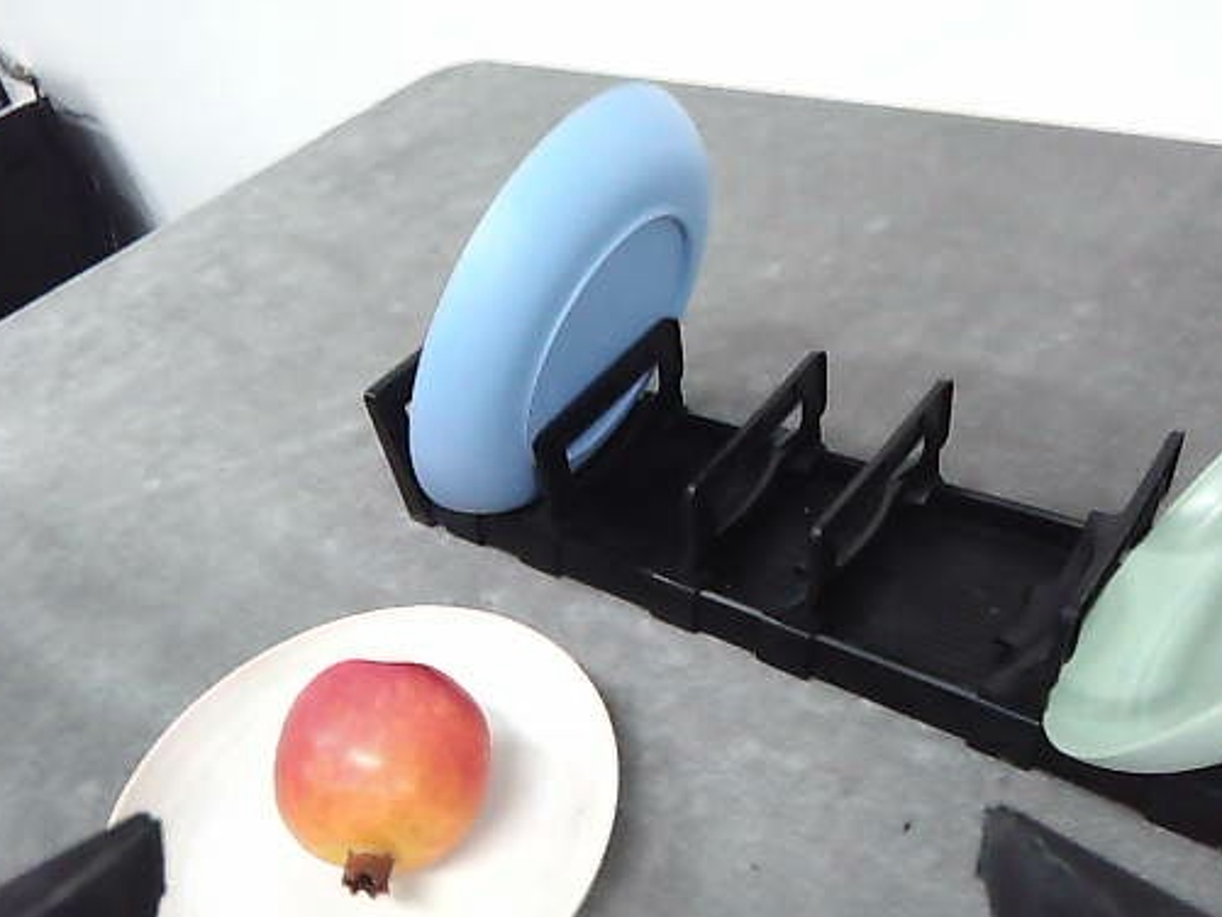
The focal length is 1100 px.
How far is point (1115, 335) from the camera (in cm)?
56.8
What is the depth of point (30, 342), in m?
0.800
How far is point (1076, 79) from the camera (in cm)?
71.6
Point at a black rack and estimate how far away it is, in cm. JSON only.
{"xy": [928, 596], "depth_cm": 46.1}
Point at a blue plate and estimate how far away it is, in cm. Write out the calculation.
Location: (581, 254)
Opposite edges: (415, 470), (692, 125)
Apparent size = sqrt((692 - 415)^2 + (470 - 125)^2) = 442 px
True size ≈ 18.2 cm
Depth = focal length * true size / apparent size = 1100 * 18.2 / 442 = 45.3 cm
